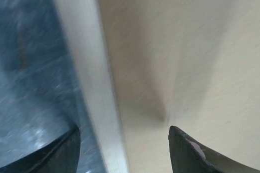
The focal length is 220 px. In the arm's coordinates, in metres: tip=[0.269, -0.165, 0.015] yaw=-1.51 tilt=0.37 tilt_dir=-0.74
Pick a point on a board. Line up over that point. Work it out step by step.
Board: at (221, 59)
Where the gripper would land: (120, 124)
Error right in the image: about 0.068 m
Error up in the image: about 0.043 m
Image right, in the arm's axes = (cos(yaw), sin(yaw)) = (cos(-1.51), sin(-1.51)) = (0.061, -0.998)
Image up, in the arm's axes = (-sin(yaw), cos(yaw)) = (0.998, 0.061)
Move = error right * image right + error up * image up = 0.068 * (0.061, -0.998) + 0.043 * (0.998, 0.061) = (0.047, -0.065) m
New position = tip + move = (0.269, -0.165) + (0.047, -0.065) = (0.316, -0.230) m
Distance to move = sqrt(0.047^2 + (-0.065)^2) = 0.080 m
Lined up before the move (within 0.02 m)? 0.080 >= 0.02, so no
